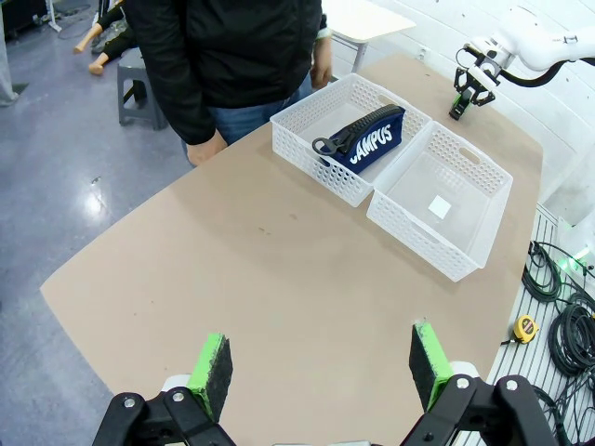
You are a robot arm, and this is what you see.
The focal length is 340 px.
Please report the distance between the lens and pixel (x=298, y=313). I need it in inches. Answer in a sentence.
It's roughly 17.6 inches from the lens.
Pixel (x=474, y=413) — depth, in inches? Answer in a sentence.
The depth is 3.5 inches.
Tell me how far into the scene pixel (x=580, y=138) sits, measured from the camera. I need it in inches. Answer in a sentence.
The depth is 54.2 inches.
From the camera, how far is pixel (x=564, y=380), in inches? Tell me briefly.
Maybe 22.7 inches.
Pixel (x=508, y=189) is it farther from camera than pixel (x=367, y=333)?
yep
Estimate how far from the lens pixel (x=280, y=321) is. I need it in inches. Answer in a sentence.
The depth is 17.1 inches.
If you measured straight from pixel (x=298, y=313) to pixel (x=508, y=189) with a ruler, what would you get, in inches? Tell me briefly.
Around 18.6 inches, point to point.
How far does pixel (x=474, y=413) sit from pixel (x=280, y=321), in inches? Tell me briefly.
About 14.2 inches.
